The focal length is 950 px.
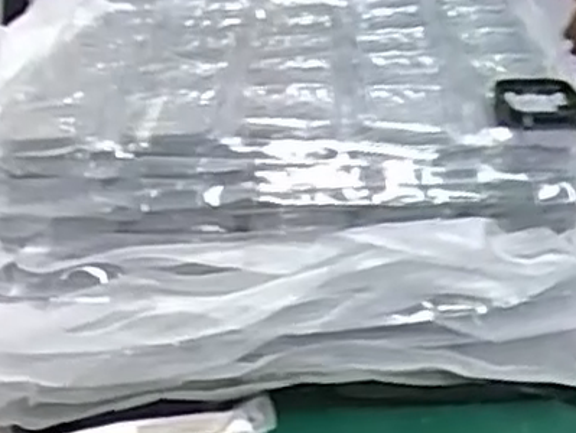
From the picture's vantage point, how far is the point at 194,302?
44.7cm

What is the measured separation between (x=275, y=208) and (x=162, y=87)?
99 millimetres

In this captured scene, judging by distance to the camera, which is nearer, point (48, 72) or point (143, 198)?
point (143, 198)

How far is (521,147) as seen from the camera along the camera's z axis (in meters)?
0.420

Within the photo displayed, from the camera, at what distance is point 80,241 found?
0.445 metres

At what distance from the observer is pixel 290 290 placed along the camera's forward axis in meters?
0.440

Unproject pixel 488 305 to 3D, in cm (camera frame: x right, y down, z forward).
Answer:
(9.4, 4.1, 44.9)

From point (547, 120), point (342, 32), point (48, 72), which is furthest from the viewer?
point (342, 32)

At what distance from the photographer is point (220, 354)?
17.70 inches

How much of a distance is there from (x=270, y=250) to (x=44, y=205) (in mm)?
106

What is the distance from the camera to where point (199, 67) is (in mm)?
519

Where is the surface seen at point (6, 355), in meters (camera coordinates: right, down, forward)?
(-0.127, 0.063, 0.434)

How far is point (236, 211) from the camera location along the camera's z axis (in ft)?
1.438

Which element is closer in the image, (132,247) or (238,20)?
(132,247)

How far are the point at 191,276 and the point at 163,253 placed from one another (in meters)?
0.017

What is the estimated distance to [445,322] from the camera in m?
0.453

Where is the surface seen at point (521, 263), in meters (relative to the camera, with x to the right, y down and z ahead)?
(0.109, 0.022, 0.444)

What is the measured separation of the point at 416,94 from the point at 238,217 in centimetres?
10.2

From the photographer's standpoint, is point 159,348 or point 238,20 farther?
point 238,20

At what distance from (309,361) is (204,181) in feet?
0.332

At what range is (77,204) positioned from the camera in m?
0.437

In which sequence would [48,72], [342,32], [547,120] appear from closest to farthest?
[547,120]
[48,72]
[342,32]

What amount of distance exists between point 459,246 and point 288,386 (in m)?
0.108
